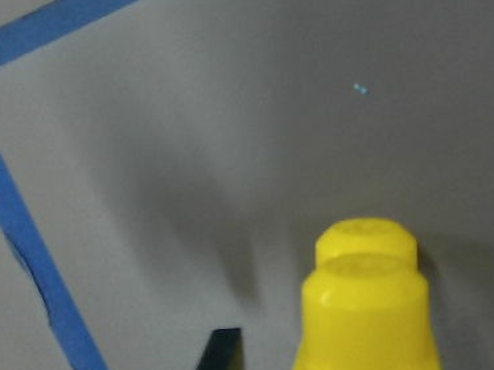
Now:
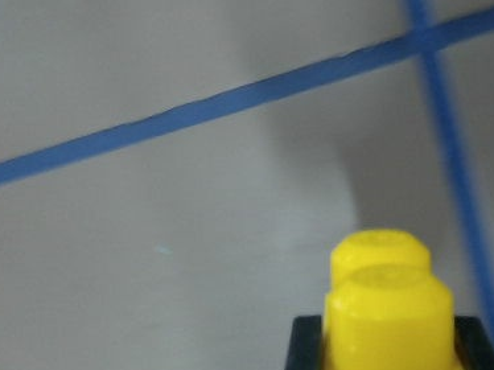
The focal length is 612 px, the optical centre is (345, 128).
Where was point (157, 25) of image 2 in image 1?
out of view
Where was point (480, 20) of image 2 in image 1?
out of view
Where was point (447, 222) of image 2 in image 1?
out of view
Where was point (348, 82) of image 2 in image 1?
out of view
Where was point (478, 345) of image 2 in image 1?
on the gripper
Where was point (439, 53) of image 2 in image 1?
out of view
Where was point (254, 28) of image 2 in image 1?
out of view
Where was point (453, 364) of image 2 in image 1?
moved
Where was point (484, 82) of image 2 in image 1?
out of view
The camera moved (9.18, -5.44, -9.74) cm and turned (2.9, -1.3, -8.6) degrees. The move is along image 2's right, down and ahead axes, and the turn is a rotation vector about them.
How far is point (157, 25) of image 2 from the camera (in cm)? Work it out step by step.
Same point in image 1: out of view, so can't triangulate
Estimated depth ~ 26.5 cm
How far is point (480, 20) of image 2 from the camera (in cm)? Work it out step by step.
Same point in image 1: out of view, so can't triangulate
Estimated depth ~ 25.6 cm
